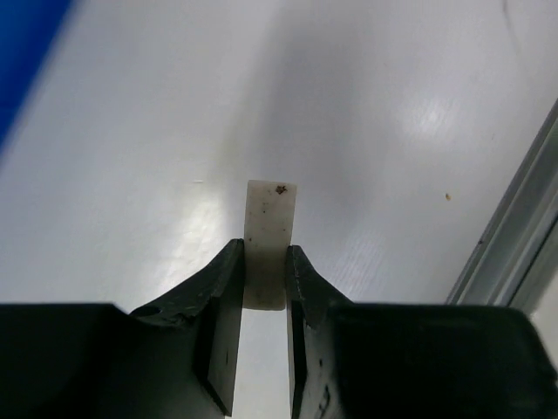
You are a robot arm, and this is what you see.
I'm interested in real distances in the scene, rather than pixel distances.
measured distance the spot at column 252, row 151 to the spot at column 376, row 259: 4.5 in
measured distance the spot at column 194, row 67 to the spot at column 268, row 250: 5.4 in
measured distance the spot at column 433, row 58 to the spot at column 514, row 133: 3.2 in
